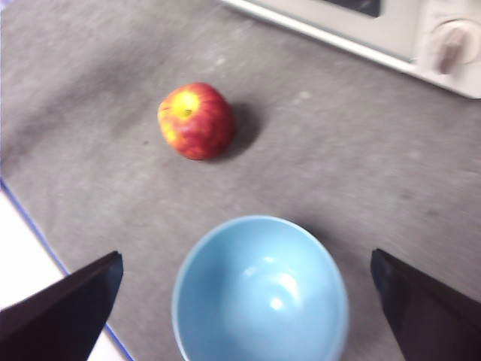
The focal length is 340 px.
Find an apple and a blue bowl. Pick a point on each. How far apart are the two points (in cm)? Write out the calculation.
Apple: at (196, 118), depth ~ 31.2 cm
Blue bowl: at (259, 291), depth ~ 28.9 cm
Offset across the image ~ 16.2 cm
Depth offset = 31.2 - 28.9 = 2.3 cm
Distance = sqrt(offset across the image**2 + depth offset**2) = sqrt(16.2**2 + 2.3**2) = 16.4 cm
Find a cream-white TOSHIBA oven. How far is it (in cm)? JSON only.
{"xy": [428, 39], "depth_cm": 26.6}
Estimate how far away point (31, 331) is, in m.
0.079
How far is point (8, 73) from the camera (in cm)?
54.3
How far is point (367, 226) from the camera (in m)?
0.289
